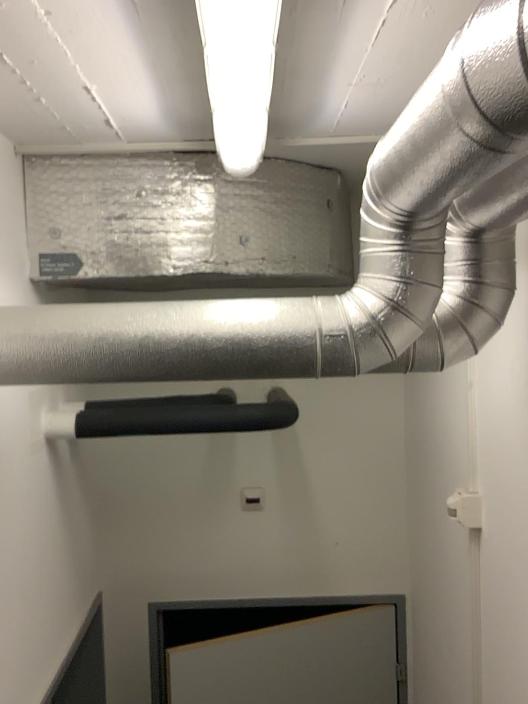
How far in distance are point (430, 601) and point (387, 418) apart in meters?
0.68

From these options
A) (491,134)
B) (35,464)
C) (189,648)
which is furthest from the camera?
(189,648)

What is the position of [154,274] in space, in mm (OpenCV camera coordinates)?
(-302, -213, 2118)

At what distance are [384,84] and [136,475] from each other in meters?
1.85

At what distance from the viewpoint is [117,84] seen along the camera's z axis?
5.01 ft

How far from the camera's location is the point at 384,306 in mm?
1331

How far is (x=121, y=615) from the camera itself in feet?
9.69

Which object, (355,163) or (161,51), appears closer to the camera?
(161,51)

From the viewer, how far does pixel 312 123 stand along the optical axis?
6.11ft

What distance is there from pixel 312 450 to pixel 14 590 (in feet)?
4.56

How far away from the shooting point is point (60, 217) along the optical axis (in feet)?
6.88

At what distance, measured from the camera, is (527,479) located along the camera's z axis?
1.71m

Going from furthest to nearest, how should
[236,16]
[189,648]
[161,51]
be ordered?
[189,648]
[161,51]
[236,16]

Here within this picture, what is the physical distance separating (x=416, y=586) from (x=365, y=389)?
2.48 ft

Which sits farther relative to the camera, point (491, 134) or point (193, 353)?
point (193, 353)

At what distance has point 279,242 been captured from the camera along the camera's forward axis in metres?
2.27

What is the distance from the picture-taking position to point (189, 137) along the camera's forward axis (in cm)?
197

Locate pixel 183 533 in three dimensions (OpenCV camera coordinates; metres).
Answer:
(-0.31, 0.70, 2.97)

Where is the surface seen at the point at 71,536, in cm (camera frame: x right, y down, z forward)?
(-64, 62, 255)

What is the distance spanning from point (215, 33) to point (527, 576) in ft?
4.30

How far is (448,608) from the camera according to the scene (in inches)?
94.4

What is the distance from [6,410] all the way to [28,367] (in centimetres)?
57
